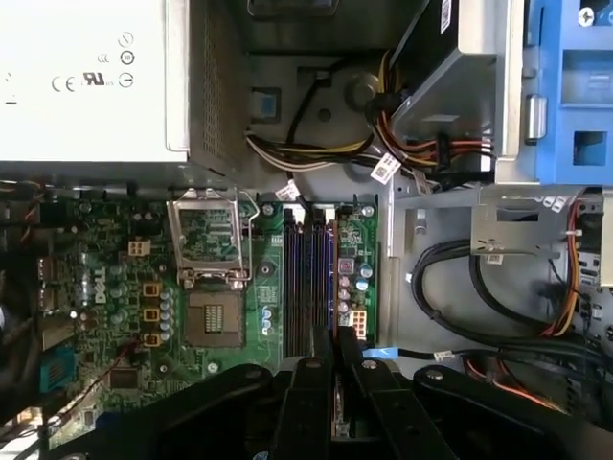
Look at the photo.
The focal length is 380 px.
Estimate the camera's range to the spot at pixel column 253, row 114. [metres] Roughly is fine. Approximately 0.28 m
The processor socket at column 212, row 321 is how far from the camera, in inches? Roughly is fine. Approximately 11 in
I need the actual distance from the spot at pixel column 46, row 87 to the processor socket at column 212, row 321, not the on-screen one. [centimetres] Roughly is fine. Approximately 19 cm
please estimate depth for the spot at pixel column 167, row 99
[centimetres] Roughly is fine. Approximately 13 cm
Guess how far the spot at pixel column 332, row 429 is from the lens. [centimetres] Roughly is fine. Approximately 9 cm
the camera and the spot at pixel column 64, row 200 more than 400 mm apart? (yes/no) No
